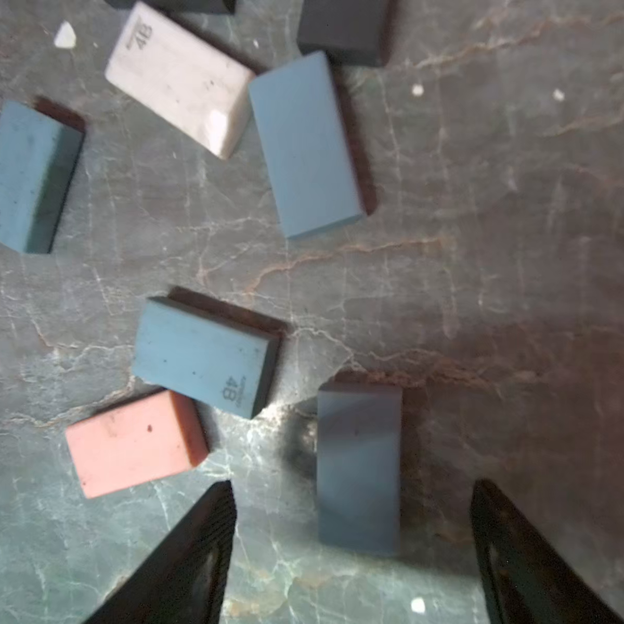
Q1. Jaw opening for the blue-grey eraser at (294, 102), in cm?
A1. Approx. 2.5 centimetres.

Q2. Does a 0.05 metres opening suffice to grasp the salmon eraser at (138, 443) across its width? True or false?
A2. True.

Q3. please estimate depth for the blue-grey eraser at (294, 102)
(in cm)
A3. Approx. 10.1 centimetres.

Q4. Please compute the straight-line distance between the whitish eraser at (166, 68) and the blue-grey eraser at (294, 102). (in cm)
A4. Approx. 4.3 centimetres.

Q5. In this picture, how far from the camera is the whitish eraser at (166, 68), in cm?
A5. Approx. 10.7 centimetres.

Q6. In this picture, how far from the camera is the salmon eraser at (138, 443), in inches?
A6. Approx. 4.6 inches.

